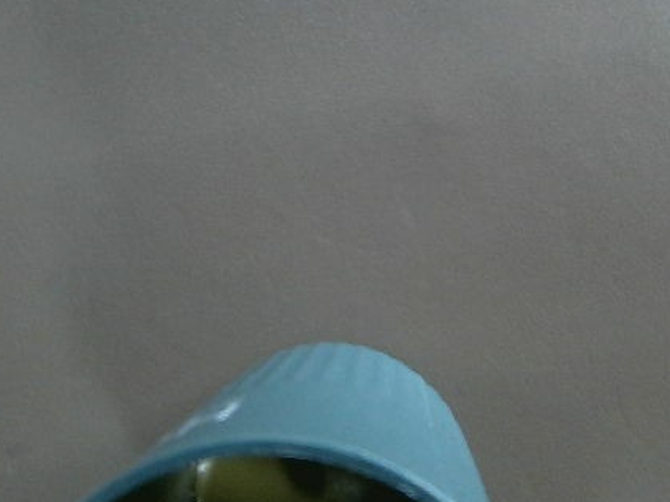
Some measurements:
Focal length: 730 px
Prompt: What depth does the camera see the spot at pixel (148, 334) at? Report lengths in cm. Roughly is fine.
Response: 21 centimeters

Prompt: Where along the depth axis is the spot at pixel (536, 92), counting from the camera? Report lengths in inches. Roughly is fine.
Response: 8 inches

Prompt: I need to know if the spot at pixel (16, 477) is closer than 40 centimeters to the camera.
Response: yes

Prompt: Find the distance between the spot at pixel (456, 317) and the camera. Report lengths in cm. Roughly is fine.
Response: 20 centimeters

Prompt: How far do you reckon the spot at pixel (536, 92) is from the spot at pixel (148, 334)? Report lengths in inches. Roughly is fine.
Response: 5 inches

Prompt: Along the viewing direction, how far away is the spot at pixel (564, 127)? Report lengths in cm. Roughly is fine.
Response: 20 centimeters

